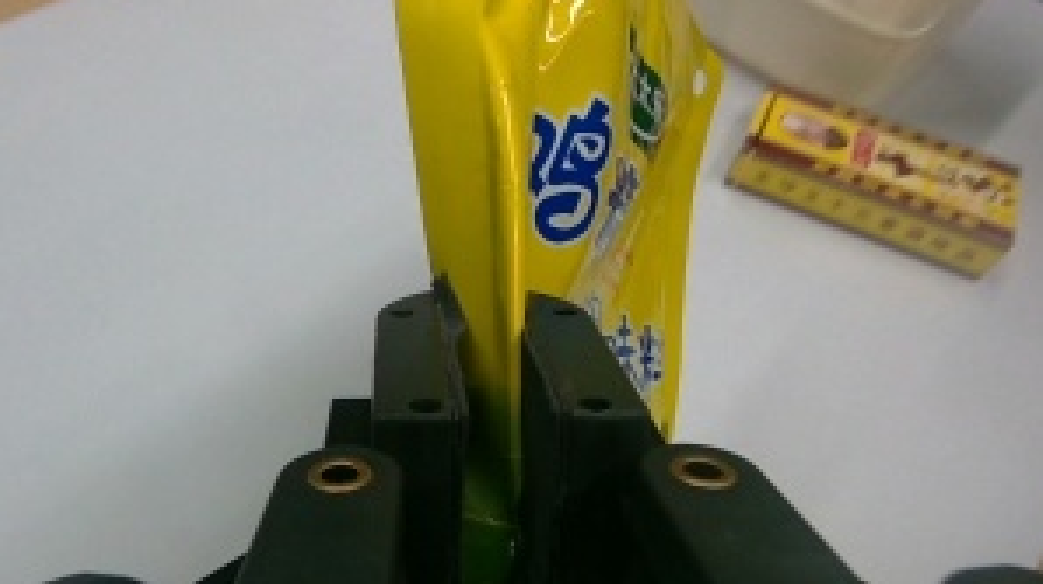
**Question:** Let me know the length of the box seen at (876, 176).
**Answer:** Around 4.7 inches

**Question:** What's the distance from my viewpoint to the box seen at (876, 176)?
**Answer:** Around 13.3 inches

